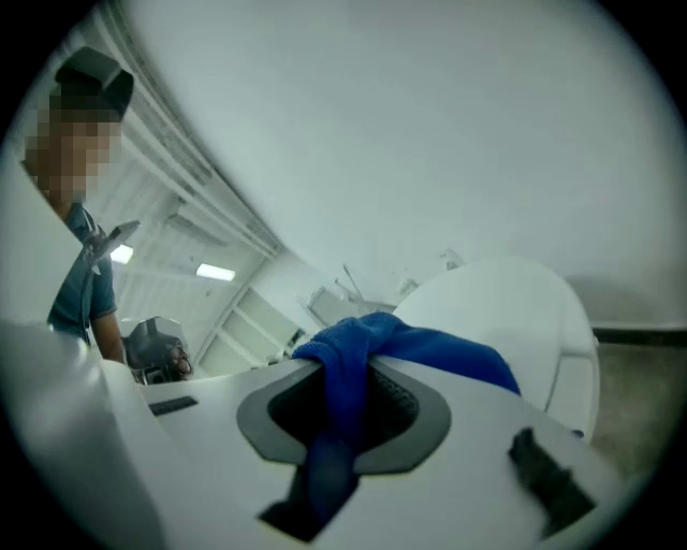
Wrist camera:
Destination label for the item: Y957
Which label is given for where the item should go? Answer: Y957
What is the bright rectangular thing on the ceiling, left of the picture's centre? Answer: It is a ceiling light.
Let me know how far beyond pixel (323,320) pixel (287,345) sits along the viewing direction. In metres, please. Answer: 3.32
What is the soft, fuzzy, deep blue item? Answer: A cloth
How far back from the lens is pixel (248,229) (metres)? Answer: 2.62
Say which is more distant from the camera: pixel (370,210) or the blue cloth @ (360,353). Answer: pixel (370,210)
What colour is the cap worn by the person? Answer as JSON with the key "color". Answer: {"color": "black"}
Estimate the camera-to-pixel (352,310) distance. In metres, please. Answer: 0.74
